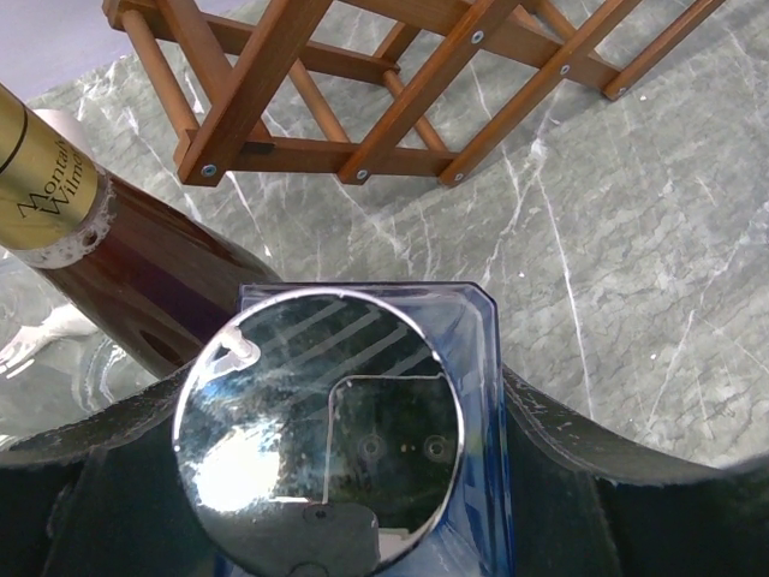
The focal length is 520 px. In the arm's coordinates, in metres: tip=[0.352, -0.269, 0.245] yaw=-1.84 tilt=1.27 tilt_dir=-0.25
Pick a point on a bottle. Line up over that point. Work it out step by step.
Bottle: at (150, 273)
Where the gripper would land: (359, 352)
Error right in the picture ≈ -0.065 m
Error up in the picture ≈ 0.025 m
Picture right, in the arm's axes = (cos(yaw), sin(yaw)) = (cos(-1.84), sin(-1.84)) = (-0.266, -0.964)
Picture up, in the arm's axes = (-sin(yaw), cos(yaw)) = (0.964, -0.266)
Move = error right × picture right + error up × picture up = -0.065 × (-0.266, -0.964) + 0.025 × (0.964, -0.266) = (0.041, 0.056) m
New position = tip + move = (0.352, -0.269) + (0.041, 0.056) = (0.393, -0.213) m
Distance to move = √(0.041² + 0.056²) = 0.069 m
Already lined up (within 0.02 m)? 0.069 ≥ 0.02, so no
